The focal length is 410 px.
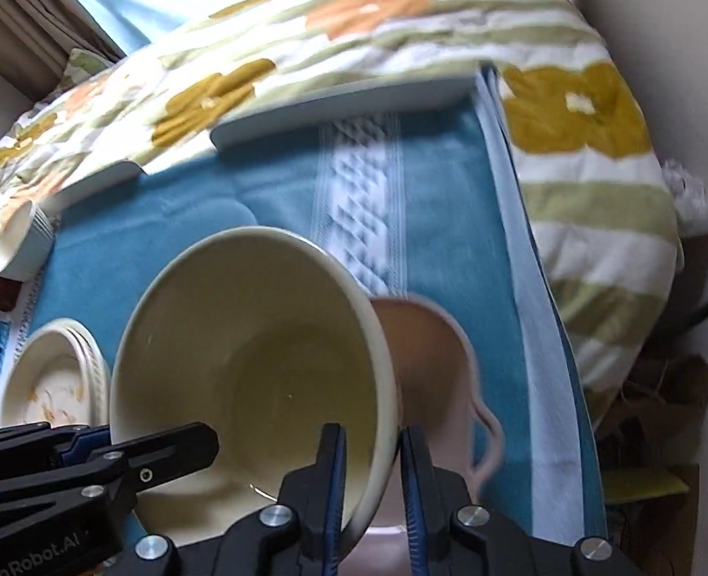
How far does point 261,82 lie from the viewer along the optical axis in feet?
2.38

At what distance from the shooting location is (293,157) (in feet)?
1.14

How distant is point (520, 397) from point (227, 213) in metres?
0.28

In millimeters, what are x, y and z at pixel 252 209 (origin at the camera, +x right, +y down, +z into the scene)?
(-87, -69, 336)

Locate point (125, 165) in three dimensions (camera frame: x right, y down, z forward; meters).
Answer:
(-0.257, -0.145, 0.392)

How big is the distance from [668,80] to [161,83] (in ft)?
3.76

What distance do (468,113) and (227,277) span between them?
0.26 m

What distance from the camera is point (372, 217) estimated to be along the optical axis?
0.979 ft

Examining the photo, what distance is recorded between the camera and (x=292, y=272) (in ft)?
0.42

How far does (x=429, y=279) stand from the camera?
0.867 feet

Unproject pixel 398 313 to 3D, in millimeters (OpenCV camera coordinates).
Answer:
(21, 12, 191)

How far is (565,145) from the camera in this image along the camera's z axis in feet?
1.58

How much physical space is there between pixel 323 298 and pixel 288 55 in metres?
0.81

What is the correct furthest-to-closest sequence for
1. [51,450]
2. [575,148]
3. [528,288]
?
[575,148]
[528,288]
[51,450]

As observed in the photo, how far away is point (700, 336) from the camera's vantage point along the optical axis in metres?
0.51

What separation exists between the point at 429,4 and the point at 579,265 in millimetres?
654

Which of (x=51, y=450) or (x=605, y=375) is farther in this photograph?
(x=605, y=375)

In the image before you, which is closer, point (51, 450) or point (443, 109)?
point (51, 450)

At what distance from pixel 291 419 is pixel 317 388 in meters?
0.02

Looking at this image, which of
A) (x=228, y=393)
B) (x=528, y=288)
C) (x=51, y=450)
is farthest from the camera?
(x=528, y=288)

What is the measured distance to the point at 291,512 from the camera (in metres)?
0.07

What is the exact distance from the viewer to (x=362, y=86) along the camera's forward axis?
320 millimetres
